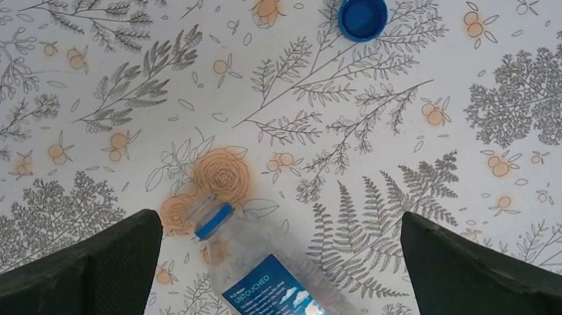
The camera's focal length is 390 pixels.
State whether the blue cap at [362, 10] lies to the right or left of the blue label at [270, 297] as seen in the image.
=> right
What horizontal direction, left or right, takes the slim bottle at [265, 278] to the blue cap at [362, 10] in this picture?
=> right
To drag the blue label at [270, 297] across to the blue cap at [362, 10], does it go up or down in the image?
=> up
